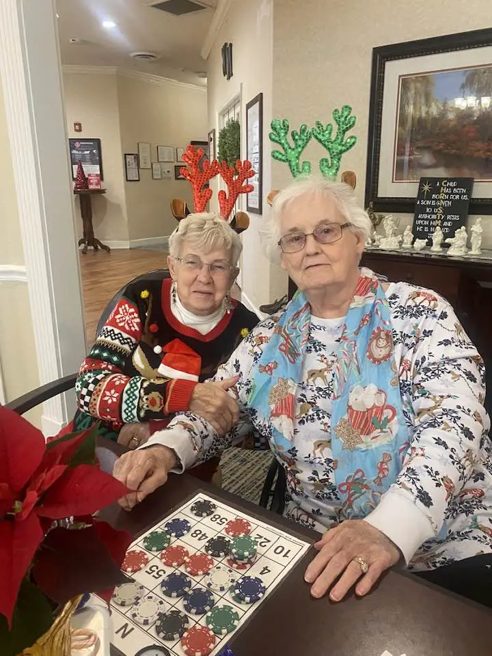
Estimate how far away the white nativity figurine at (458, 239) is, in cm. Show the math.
Opposite edges: (462, 226), (462, 256)
Physical size ≈ 16.3 cm
Size in the image = 256 − 226 = 30 px
Focal length ≈ 490 px
Depth = focal length × physical size ÷ size in the image = 490 × 16.3 ÷ 30 = 266.2 cm
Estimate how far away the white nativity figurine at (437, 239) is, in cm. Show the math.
Opposite edges: (439, 226), (435, 252)
Physical size ≈ 15.4 cm
Size in the image = √((439 − 435)² + (252 − 226)²) = 26 px
Depth = focal length × physical size ÷ size in the image = 490 × 15.4 ÷ 26 = 290.2 cm
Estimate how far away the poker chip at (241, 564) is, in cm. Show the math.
Opposite edges: (226, 560), (256, 562)
Physical size ≈ 4.8 cm
Size in the image = √((256 − 226)² + (562 − 560)²) = 30 px
Depth = focal length × physical size ÷ size in the image = 490 × 4.8 ÷ 30 = 78.4 cm
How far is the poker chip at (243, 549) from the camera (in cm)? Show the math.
Opposite edges: (228, 549), (257, 549)
Physical size ≈ 4.7 cm
Size in the image = 257 − 228 = 29 px
Depth = focal length × physical size ÷ size in the image = 490 × 4.7 ÷ 29 = 79.4 cm
